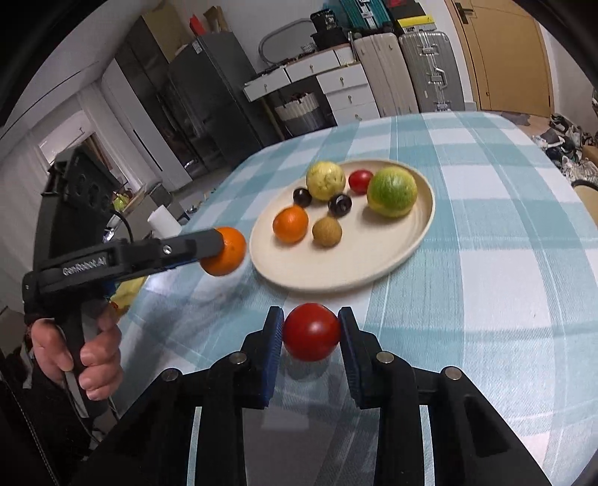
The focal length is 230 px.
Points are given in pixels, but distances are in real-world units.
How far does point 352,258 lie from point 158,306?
0.299 metres

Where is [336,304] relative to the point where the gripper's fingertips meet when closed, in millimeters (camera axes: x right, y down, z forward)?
(20, 1, 55)

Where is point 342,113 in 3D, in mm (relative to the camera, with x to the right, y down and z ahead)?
(252, -1107, 1485)

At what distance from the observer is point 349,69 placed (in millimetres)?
1170

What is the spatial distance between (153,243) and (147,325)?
24.7cm

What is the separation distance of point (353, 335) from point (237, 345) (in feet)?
0.470

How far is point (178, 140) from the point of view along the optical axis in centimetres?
222.3

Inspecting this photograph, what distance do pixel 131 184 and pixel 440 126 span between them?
3774 mm

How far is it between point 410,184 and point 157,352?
1.133 ft

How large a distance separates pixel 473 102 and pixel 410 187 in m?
2.164

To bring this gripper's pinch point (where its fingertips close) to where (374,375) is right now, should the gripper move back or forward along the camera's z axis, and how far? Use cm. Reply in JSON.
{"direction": "back", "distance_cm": 6.0}

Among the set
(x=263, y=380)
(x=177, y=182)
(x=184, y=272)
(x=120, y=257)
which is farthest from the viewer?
(x=177, y=182)

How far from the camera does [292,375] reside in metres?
0.156

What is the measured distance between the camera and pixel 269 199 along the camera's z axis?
363 millimetres

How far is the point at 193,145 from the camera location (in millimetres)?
2254

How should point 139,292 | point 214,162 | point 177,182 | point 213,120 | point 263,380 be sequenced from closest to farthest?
point 263,380, point 139,292, point 213,120, point 214,162, point 177,182

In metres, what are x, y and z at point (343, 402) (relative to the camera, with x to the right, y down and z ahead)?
(0.022, 0.094, 0.129)

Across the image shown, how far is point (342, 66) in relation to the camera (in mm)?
1174

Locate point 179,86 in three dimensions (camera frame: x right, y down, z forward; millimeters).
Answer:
(-1292, -1706, 1509)

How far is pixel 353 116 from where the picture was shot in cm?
148.0

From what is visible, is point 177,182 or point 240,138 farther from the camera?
point 177,182

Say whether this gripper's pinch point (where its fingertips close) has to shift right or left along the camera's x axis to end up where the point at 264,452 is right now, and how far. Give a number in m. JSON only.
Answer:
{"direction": "left", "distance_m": 0.034}

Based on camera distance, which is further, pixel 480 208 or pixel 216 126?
pixel 216 126

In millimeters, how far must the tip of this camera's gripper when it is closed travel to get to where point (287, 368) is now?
60

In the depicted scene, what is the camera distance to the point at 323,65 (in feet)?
3.928

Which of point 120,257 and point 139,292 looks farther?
point 139,292

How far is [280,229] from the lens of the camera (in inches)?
9.28
